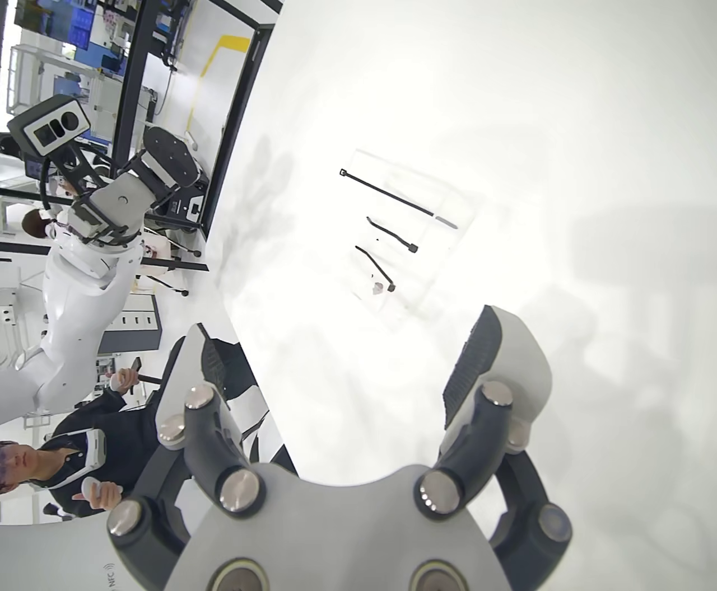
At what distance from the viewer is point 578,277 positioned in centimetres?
13.6

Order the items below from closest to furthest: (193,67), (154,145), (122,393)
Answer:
(154,145), (122,393), (193,67)

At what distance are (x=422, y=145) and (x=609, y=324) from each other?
17.1 cm

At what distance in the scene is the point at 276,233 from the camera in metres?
0.36

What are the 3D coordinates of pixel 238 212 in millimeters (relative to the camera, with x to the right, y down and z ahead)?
(-180, -138, 451)

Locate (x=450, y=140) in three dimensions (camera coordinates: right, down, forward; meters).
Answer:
(0.077, -0.113, 0.189)

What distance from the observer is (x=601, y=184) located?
0.13 m

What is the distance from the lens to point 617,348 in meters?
0.12

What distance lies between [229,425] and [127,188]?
0.31 metres

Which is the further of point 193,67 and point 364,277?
point 193,67

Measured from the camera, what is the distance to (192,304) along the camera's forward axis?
2.26 metres

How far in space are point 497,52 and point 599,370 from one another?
20.7 centimetres

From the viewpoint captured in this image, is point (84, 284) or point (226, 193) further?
point (226, 193)

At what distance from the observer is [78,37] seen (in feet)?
7.00

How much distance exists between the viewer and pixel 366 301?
0.25 meters

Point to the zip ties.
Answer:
(391,195)

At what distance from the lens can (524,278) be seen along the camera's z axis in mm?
156

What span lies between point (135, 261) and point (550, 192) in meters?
0.52
